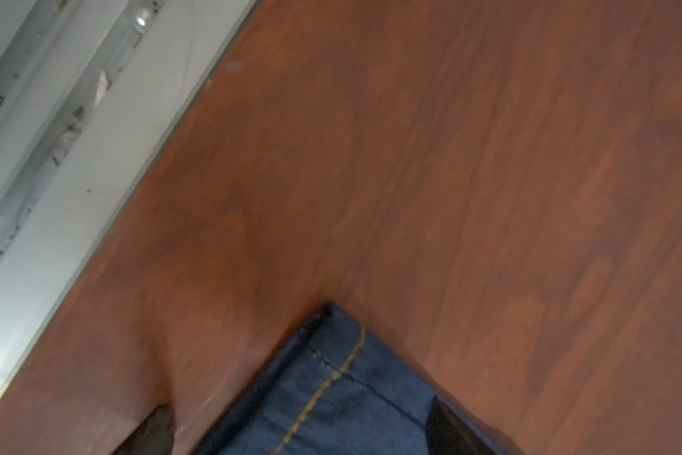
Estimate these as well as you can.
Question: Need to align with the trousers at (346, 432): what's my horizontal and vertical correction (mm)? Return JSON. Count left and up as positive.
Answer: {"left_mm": -16, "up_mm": -20}

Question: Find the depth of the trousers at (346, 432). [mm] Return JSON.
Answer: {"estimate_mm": 111}

